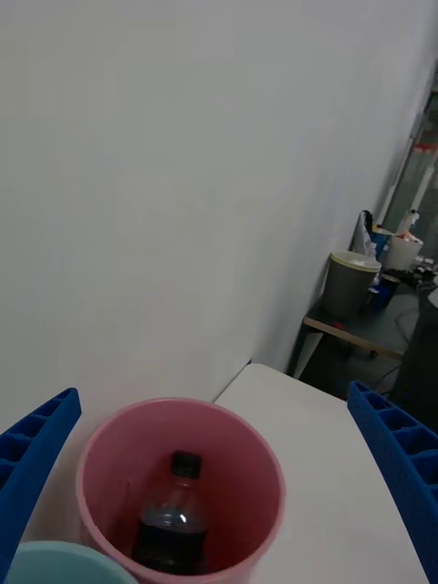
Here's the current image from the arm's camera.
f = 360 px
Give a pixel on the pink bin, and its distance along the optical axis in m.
(256, 474), 0.330 metres
